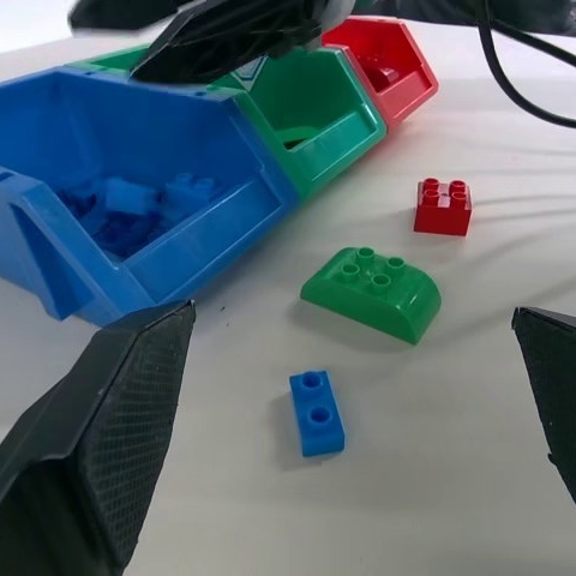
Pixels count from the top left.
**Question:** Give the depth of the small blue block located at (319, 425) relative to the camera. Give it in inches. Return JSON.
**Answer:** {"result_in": 6.9}

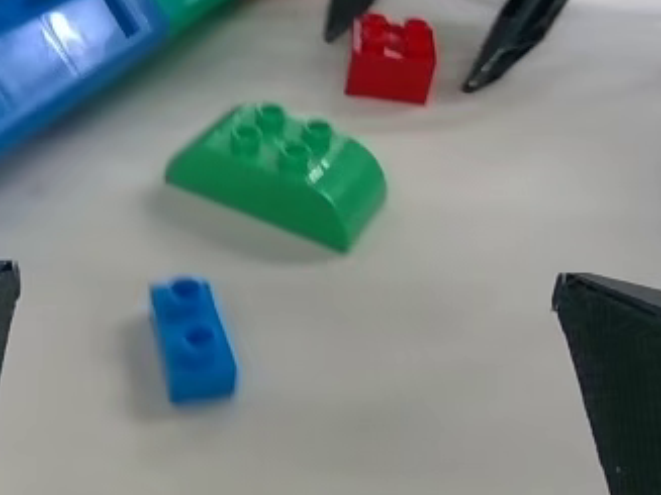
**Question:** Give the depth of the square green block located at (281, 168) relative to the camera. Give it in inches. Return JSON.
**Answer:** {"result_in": 9.4}

